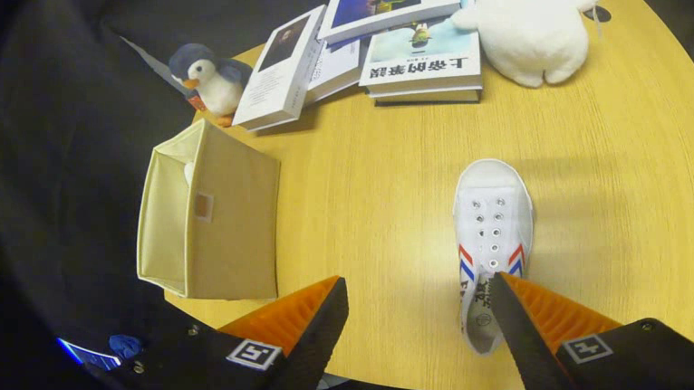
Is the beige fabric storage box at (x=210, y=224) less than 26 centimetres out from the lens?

No

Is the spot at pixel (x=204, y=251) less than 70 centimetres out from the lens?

Yes

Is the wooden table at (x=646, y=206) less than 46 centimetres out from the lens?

Yes

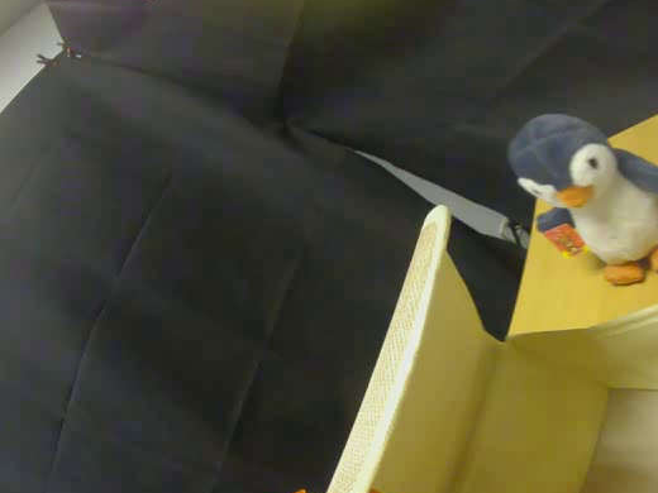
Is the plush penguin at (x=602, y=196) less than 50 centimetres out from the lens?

Yes

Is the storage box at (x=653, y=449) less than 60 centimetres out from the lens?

Yes

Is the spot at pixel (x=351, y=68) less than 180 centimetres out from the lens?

Yes

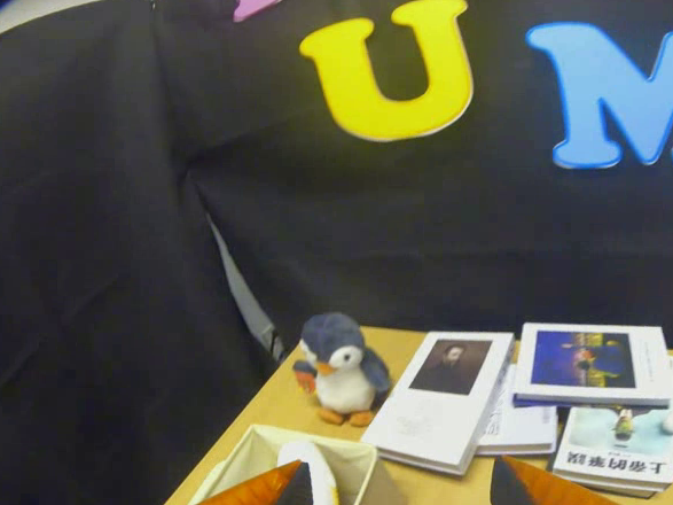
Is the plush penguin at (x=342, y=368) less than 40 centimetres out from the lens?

No

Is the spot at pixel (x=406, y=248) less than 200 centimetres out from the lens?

Yes

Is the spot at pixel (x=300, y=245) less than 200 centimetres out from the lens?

Yes

